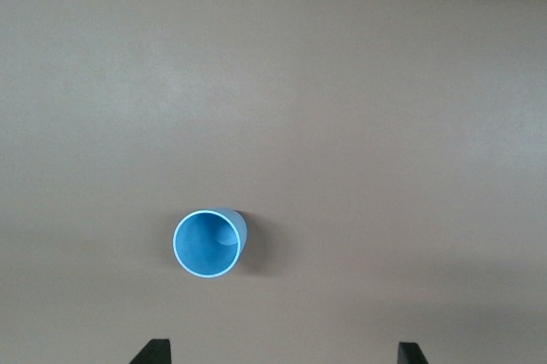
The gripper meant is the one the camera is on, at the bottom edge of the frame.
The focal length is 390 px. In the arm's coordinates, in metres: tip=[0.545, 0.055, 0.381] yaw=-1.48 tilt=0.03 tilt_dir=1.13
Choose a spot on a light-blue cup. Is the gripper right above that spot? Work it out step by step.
Light-blue cup: at (208, 241)
Spot straight below the gripper: (309, 223)
Gap right in the image ≈ -0.137 m
Gap up in the image ≈ -0.021 m
Image right, in the arm's axes = (cos(yaw), sin(yaw)) = (cos(-1.48), sin(-1.48)) = (0.091, -0.996)
Image up, in the arm's axes = (-sin(yaw), cos(yaw)) = (0.996, 0.091)
Move = gap right × image right + gap up × image up = -0.137 × (0.091, -0.996) + (-0.021) × (0.996, 0.091) = (-0.033, 0.135) m
Goal = tip + move = (0.545, 0.055) + (-0.033, 0.135) = (0.512, 0.190) m
Length of the move = √((-0.033)² + 0.135²) = 0.139 m
Lined up (within 0.02 m)? 0.139 ≥ 0.02, so no
